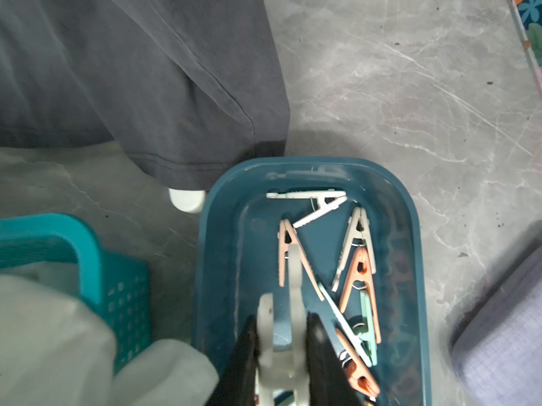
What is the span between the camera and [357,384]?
20.2 centimetres

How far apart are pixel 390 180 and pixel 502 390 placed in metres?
0.17

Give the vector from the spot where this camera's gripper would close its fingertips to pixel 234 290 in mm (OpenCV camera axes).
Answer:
(-38, 31, 130)

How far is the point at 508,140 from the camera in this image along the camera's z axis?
8.77 inches

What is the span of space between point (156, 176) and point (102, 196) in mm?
95

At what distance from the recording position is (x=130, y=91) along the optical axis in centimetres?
18.0

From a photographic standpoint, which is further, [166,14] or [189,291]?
[189,291]

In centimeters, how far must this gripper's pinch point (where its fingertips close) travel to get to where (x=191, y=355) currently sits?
8.3

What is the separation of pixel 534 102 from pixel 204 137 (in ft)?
1.10

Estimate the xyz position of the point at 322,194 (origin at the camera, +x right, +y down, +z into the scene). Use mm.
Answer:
(51, -8, 221)

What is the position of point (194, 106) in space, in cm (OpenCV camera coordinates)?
(-5.9, -7.1, 17.8)

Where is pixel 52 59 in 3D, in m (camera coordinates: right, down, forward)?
(-0.172, -0.106, 0.183)

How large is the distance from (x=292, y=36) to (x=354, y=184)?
7.05 inches

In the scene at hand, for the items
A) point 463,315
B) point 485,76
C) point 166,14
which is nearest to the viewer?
point 166,14

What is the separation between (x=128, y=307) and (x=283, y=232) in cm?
14.3

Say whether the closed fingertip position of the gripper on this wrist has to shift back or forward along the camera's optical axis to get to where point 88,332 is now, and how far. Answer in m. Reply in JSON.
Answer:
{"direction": "forward", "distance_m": 0.032}

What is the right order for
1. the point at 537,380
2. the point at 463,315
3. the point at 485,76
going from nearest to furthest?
the point at 537,380 → the point at 463,315 → the point at 485,76

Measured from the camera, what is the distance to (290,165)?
18.4cm

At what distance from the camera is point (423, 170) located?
22.7cm

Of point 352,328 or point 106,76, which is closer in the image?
point 106,76

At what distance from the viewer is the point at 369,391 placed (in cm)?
20.0

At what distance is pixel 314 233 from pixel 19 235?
21.4 cm

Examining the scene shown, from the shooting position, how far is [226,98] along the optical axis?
167 mm

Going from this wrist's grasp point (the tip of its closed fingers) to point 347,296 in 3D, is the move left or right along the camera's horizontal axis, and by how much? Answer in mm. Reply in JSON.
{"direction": "right", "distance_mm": 68}

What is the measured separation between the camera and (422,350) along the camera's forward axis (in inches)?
6.40

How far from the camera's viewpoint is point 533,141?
221 mm
